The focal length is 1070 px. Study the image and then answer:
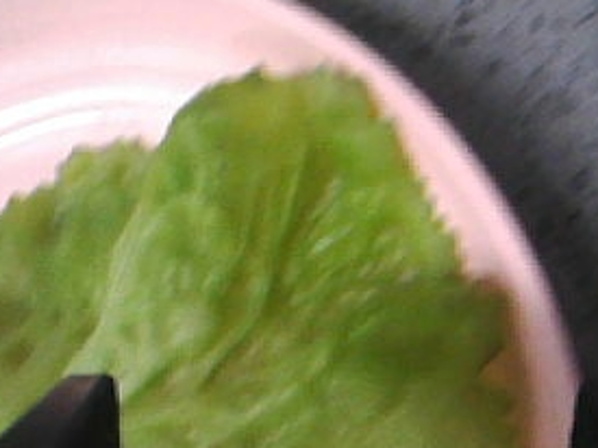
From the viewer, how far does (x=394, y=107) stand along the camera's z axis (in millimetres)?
175

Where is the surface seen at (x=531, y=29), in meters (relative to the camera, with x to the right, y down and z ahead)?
(0.042, -0.035, 0.190)

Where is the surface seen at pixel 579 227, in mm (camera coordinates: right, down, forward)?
(48, 1, 181)

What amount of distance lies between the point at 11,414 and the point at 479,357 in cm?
8.2

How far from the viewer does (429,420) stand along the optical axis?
0.168 m

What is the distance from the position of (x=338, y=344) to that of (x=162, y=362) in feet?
0.100

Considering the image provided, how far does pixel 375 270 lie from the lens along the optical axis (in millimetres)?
175

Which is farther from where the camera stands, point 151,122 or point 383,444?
point 151,122

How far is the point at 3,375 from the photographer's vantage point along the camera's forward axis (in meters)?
0.194

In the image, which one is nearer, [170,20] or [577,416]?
[577,416]

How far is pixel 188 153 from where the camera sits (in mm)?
181

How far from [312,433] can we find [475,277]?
0.119ft

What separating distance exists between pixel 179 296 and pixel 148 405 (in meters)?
0.019

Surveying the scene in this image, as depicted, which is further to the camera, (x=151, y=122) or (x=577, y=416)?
(x=151, y=122)

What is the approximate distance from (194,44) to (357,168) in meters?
0.044

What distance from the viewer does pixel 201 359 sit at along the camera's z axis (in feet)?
0.591

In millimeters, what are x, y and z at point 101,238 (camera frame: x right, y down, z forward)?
(-36, 3, 198)

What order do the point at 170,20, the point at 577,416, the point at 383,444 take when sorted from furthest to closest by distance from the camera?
the point at 170,20 → the point at 383,444 → the point at 577,416

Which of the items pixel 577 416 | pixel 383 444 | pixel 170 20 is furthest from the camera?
pixel 170 20

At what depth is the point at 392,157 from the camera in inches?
6.88

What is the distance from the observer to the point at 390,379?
0.170 meters

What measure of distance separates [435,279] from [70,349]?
2.62 inches

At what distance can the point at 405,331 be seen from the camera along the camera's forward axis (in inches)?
6.74
